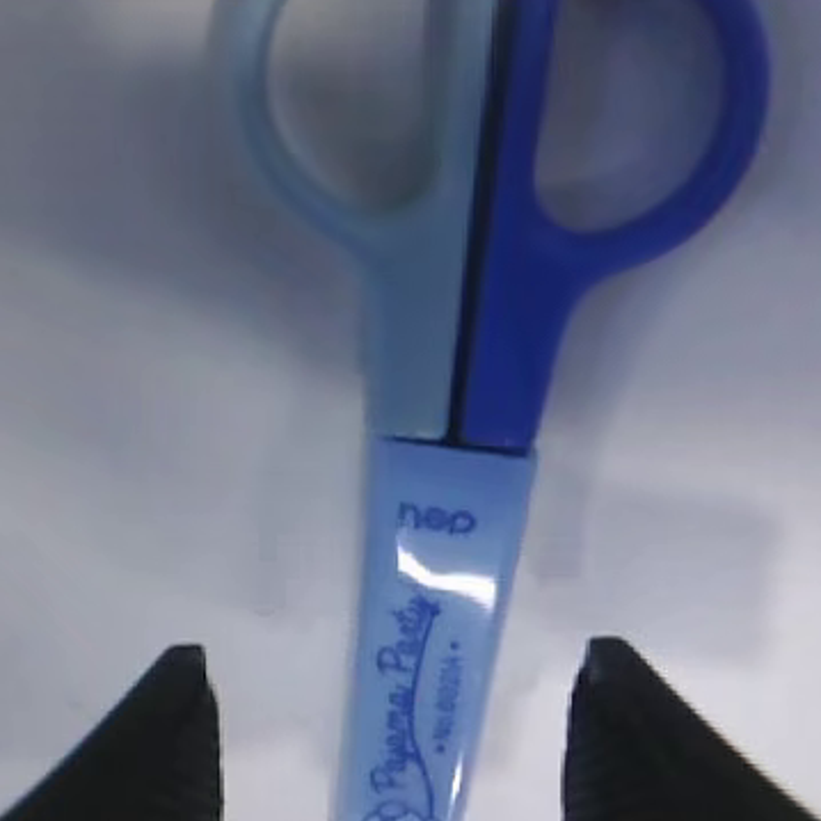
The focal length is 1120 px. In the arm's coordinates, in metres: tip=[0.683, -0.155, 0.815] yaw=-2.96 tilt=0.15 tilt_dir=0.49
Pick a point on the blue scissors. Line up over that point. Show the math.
Blue scissors: at (463, 389)
Where the gripper would land: (398, 609)
Offset right in the picture ≈ 0.007 m
Offset up in the picture ≈ 0.026 m
Picture right, in the arm's axes = (cos(yaw), sin(yaw)) = (cos(-2.96), sin(-2.96)) = (-0.984, -0.181)
Picture up, in the arm's axes = (-sin(yaw), cos(yaw)) = (0.181, -0.984)
Move = offset right * picture right + offset up * picture up = 0.007 * (-0.984, -0.181) + 0.026 * (0.181, -0.984) = (-0.002, -0.027) m
Goal = tip + move = (0.683, -0.155) + (-0.002, -0.027) = (0.681, -0.182) m
Distance to move = sqrt((-0.002)^2 + (-0.027)^2) = 0.027 m
Lined up to begin with (within 0.02 m)? 0.027 >= 0.02, so no
